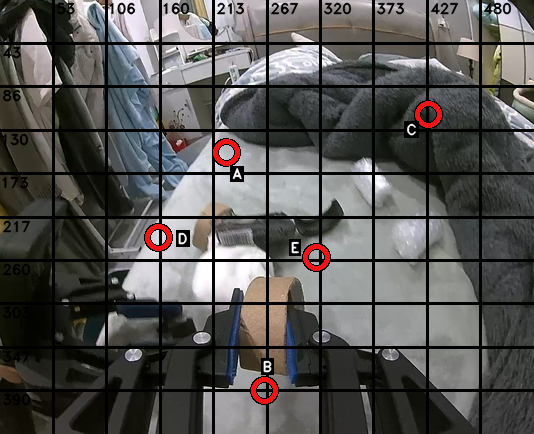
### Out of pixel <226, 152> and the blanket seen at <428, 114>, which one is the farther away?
pixel <226, 152>

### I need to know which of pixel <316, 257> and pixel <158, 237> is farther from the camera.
pixel <158, 237>

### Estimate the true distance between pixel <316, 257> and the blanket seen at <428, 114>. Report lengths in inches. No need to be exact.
8

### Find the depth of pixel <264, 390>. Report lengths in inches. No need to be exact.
5

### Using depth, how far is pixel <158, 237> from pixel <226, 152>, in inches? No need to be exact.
9

